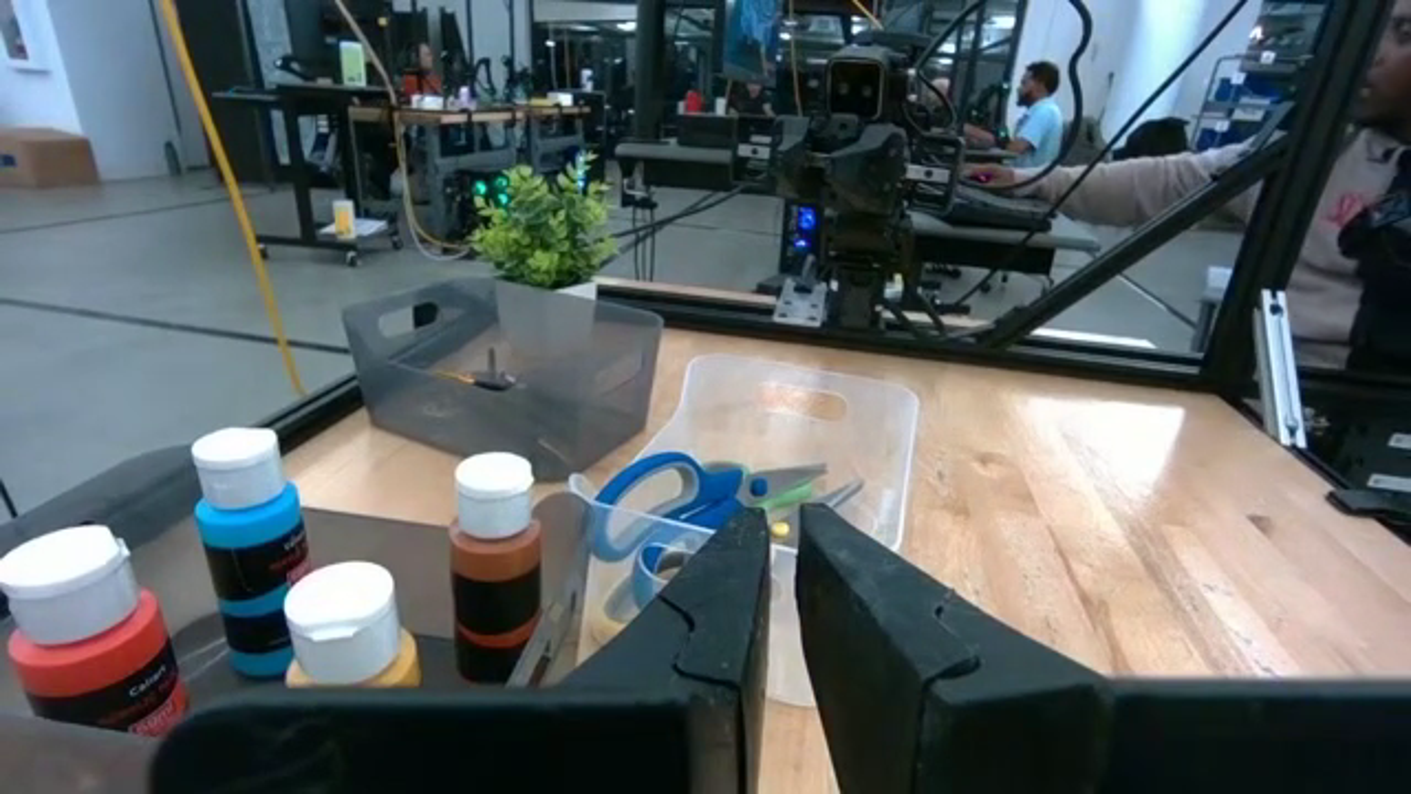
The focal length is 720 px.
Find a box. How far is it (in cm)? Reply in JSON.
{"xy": [508, 367], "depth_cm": 58.1}
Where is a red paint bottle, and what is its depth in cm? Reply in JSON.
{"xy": [91, 642], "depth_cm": 20.1}
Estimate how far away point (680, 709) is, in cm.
3.4
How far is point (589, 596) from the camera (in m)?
0.30
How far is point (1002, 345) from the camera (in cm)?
71.1
